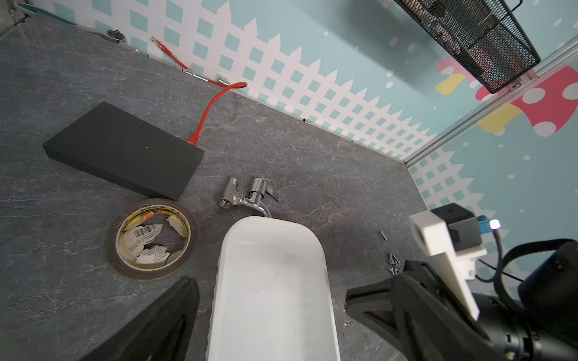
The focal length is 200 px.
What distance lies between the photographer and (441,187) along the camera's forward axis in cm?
84.4

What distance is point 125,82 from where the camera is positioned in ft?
1.23

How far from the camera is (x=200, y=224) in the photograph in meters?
0.31

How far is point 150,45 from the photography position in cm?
45.3

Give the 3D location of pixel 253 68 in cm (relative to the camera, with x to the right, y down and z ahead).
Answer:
(-9.9, -26.0, 52.5)

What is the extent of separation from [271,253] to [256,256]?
0.095 feet

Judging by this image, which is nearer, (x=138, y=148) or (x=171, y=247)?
(x=171, y=247)

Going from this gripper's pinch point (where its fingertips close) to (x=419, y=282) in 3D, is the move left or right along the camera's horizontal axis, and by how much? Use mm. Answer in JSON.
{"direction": "right", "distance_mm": 147}

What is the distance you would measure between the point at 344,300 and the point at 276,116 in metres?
0.44

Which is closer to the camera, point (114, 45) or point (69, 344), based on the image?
point (69, 344)

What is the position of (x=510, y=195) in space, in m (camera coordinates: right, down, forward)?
(0.726, 0.066, 0.668)

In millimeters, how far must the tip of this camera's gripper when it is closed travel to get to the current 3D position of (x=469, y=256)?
177

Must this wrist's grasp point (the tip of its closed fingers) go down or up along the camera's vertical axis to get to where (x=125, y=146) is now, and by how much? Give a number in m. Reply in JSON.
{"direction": "up", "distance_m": 0.090}

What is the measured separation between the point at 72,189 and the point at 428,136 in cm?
104.0

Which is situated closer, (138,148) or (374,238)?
(138,148)

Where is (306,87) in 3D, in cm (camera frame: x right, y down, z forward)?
(4.3, -24.0, 58.8)

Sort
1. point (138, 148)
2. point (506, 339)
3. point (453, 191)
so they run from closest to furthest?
point (506, 339) < point (138, 148) < point (453, 191)

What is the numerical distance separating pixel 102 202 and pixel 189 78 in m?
0.32

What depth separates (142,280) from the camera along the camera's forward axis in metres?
0.23

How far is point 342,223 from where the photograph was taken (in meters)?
0.48

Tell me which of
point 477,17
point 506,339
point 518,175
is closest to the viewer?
point 506,339

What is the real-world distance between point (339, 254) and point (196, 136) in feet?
1.18

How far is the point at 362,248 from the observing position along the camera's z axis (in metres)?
0.47

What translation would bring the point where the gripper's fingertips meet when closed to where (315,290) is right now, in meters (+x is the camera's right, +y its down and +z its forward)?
(0.037, 0.117, 0.217)

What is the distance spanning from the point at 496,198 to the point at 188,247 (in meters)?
0.95

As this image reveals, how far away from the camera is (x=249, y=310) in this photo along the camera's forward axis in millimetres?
285

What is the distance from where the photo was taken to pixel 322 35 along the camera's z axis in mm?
488
